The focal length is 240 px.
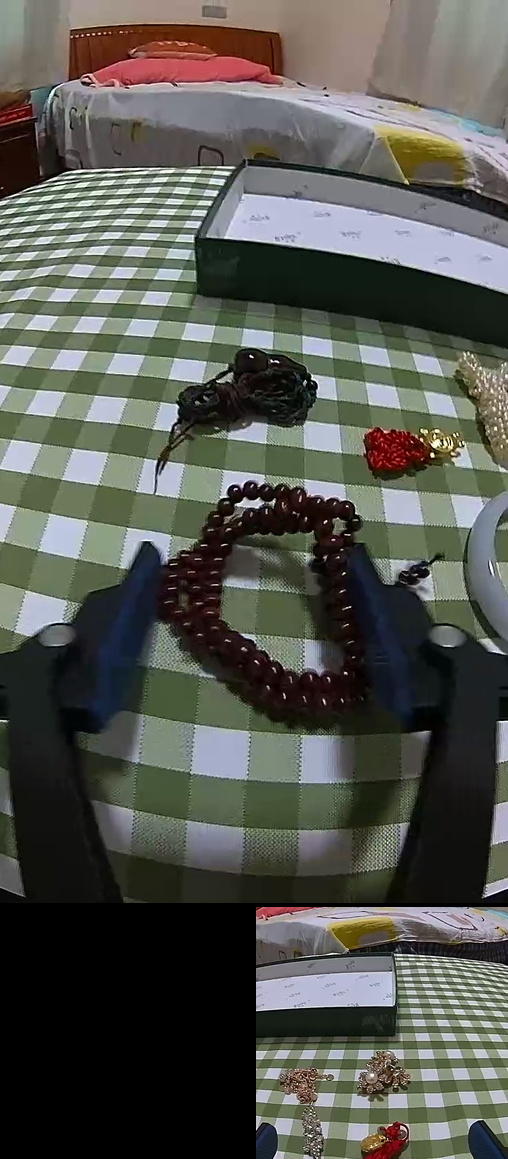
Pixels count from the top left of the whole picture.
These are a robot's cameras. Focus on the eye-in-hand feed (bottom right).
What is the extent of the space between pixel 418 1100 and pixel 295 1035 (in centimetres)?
15.4

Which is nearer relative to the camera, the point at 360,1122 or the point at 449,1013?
the point at 360,1122

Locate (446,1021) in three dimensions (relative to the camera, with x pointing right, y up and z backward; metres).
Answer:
(0.076, 0.015, -0.275)

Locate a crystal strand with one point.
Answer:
[312, 1133]

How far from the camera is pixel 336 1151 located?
0.139 m

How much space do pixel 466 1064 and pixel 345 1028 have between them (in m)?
0.127

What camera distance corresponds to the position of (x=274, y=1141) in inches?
3.84

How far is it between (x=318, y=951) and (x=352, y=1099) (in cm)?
54.8

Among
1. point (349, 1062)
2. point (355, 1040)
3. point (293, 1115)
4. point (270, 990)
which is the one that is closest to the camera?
point (293, 1115)

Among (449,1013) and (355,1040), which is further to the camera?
(449,1013)

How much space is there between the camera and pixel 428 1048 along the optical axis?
0.231m

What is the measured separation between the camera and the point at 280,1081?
0.625ft

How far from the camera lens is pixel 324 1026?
0.243 metres

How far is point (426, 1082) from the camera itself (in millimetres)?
192

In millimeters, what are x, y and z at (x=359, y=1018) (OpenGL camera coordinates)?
(-23, 15, -235)

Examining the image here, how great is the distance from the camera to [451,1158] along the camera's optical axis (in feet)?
0.434

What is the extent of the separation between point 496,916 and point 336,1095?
164.9cm

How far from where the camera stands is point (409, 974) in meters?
0.406

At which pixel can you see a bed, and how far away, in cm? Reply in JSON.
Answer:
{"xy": [379, 927], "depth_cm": 65.3}
